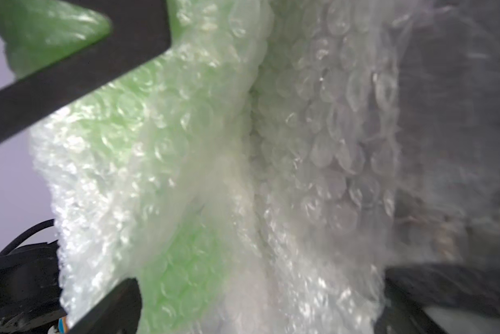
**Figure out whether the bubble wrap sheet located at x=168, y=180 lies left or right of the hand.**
left

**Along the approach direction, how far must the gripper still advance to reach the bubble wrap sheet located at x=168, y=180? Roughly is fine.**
2 centimeters

